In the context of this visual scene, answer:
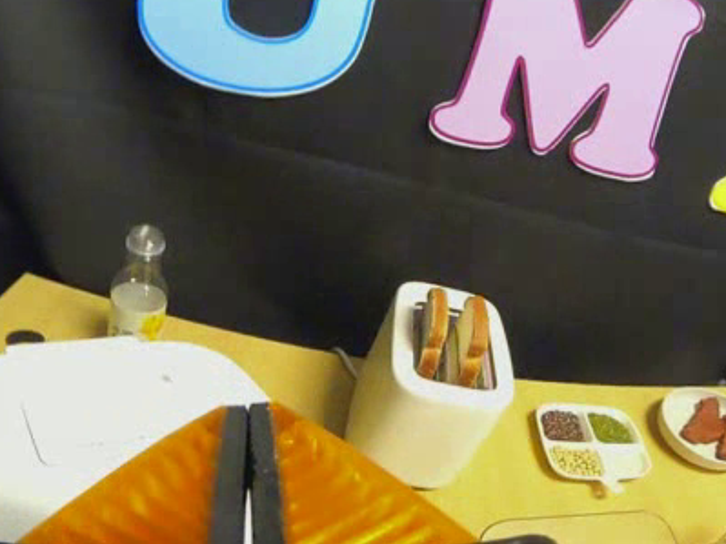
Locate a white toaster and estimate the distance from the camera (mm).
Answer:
[433,384], 515 mm

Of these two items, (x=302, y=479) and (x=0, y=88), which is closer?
(x=302, y=479)

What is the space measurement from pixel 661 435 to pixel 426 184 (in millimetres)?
556

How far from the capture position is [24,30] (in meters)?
0.54

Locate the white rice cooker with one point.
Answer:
(82, 423)

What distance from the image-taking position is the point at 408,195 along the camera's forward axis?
0.74m

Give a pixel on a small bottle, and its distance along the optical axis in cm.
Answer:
(139, 284), 57.7 cm

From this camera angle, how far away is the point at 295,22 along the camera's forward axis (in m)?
0.61

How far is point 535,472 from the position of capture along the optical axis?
0.65m

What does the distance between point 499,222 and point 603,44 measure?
0.982 ft

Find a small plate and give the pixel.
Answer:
[712,428]

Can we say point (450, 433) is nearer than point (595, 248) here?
Yes

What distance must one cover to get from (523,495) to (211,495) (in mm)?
598

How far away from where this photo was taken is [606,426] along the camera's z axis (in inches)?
28.88

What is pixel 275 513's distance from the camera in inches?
4.24

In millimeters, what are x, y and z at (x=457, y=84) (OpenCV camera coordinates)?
(122, -250, 669)

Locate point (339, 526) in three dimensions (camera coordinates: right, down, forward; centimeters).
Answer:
(-0.2, 5.7, 10.5)

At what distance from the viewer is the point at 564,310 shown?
2.833 ft

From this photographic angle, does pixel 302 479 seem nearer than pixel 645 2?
Yes

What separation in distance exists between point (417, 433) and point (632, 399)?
18.65 inches

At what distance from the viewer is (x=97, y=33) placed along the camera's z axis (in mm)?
580
